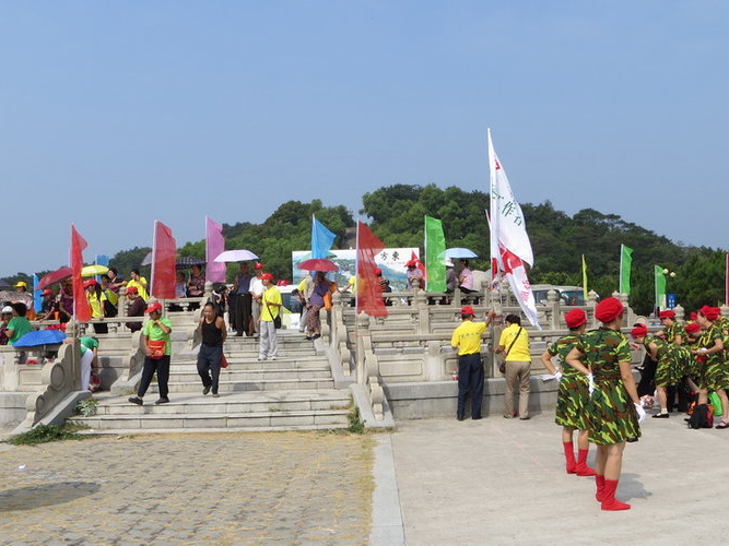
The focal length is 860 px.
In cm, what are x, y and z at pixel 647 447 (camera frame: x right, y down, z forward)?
(350, 215, 1058)

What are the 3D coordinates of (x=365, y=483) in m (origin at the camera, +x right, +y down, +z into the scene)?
(0.01, 2.15, 8.77)

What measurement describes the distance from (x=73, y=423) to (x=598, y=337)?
913 cm

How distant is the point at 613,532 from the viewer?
21.0ft

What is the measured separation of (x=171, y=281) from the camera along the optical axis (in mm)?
18337

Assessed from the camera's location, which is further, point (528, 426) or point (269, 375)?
point (269, 375)

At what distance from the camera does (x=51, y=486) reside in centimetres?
893

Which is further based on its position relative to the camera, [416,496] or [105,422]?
[105,422]

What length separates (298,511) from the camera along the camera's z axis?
7549 millimetres

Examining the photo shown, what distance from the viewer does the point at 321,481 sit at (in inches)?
354

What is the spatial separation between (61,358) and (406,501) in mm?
8208

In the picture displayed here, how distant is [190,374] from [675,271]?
51.6 meters

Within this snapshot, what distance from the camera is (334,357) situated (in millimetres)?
15912

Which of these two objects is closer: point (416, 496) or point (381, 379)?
point (416, 496)

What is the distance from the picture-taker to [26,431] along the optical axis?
12.6 m

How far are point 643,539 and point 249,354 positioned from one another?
12014mm

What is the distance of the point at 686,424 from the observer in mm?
12533

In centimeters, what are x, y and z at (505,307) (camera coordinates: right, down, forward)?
(346, 84, 2103)

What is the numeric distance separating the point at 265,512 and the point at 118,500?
1.56 m

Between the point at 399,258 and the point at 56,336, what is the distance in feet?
148

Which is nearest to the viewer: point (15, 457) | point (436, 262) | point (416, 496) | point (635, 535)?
point (635, 535)

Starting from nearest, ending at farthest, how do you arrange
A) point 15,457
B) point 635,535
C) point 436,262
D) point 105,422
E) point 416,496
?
point 635,535 → point 416,496 → point 15,457 → point 105,422 → point 436,262

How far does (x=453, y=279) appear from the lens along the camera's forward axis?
23056mm
